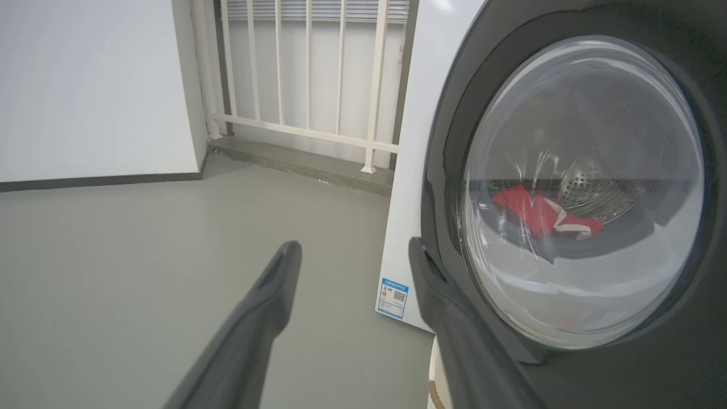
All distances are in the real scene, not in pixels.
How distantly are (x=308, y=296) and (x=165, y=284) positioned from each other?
37.9 cm

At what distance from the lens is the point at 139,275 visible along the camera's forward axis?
751 millimetres

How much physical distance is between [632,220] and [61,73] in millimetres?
1874

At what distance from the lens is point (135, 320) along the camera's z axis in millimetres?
618

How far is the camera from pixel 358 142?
1.28 m

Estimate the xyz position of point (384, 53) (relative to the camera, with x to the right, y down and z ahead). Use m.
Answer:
(0.093, -0.565, 1.075)

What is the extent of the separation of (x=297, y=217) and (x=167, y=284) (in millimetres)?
477

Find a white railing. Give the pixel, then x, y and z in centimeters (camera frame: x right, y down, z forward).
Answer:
(307,85), at (-23.8, -50.8, 125.2)

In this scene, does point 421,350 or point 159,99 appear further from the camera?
point 159,99

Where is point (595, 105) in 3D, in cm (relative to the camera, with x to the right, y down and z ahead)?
(33.6, -13.2, 38.3)

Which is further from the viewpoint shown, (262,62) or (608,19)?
(262,62)

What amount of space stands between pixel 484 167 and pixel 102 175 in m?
1.65

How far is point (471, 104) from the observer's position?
0.40m

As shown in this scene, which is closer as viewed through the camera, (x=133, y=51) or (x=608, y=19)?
(x=608, y=19)

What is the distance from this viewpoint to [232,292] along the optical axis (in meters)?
0.72

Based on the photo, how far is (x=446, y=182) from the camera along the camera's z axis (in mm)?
462

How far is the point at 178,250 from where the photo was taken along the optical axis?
33.95 inches

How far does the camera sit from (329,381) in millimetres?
536
